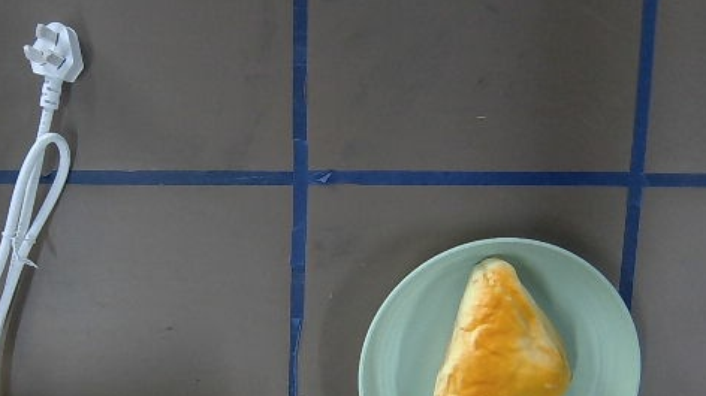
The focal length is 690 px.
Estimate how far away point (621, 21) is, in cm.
46.7
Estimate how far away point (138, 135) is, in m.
0.48
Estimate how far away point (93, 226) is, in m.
0.49
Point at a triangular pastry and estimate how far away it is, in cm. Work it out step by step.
Location: (503, 375)
Endpoints: (433, 390), (544, 316)
Apparent size = √((544 - 433)² + (390 - 316)²) = 133 px
Actual size ≈ 9.0 cm
Distance = focal length × actual size / apparent size = 690 × 9.0 / 133 = 46.7 cm
